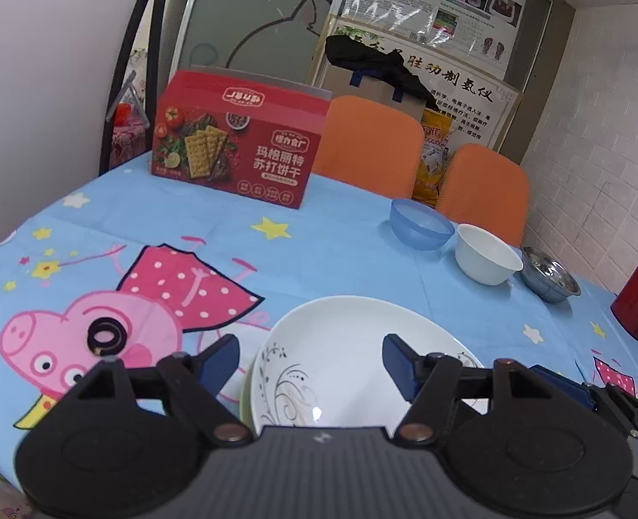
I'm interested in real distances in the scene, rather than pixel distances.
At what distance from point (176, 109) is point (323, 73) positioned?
94.8 centimetres

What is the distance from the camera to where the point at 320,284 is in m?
0.306

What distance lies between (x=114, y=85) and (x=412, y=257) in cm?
65.2

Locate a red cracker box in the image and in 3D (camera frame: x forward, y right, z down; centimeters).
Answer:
[239, 150], at (38.1, -10.3, -13.9)

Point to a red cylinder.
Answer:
(636, 303)

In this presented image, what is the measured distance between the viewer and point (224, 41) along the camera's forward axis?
47.75 inches

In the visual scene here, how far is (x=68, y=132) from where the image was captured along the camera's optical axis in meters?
0.417

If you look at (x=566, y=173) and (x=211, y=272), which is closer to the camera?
(x=211, y=272)

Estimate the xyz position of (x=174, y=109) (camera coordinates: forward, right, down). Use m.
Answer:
(0.349, -0.189, -0.195)

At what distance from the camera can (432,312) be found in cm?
31.7

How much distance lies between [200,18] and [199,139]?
135.8cm

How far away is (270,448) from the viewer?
0.054 meters

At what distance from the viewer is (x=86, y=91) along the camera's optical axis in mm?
408

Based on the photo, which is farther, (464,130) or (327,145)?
(464,130)

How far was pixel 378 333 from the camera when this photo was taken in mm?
213

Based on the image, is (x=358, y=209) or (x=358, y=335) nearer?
(x=358, y=335)

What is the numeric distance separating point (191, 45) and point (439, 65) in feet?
3.904

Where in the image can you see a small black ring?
(105, 337)

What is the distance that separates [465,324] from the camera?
1.033 ft

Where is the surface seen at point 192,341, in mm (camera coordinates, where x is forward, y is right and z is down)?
(204, -88, 57)
